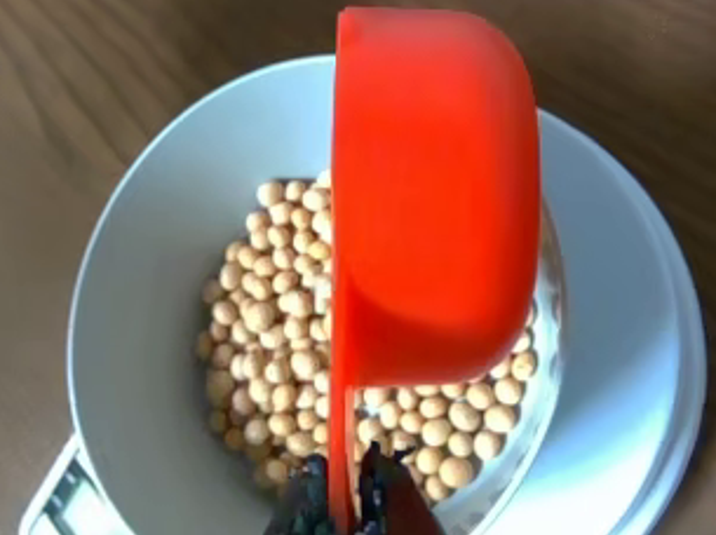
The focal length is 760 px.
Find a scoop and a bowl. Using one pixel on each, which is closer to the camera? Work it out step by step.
Scoop: pixel (437, 118), depth ≈ 10.3 cm
Bowl: pixel (250, 134), depth ≈ 19.4 cm
Comparison: 10.3 < 19.4
Closer: scoop
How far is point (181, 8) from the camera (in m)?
0.314
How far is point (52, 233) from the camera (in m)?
0.316
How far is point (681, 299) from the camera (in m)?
0.179
